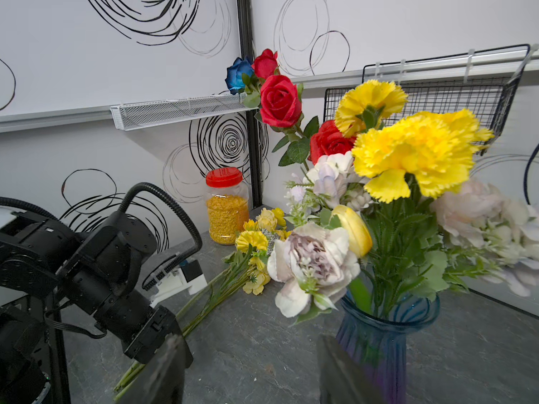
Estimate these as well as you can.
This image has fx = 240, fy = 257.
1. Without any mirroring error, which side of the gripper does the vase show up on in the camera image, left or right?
right
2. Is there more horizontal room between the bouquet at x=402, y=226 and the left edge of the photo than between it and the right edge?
yes
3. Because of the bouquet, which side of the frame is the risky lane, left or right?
right
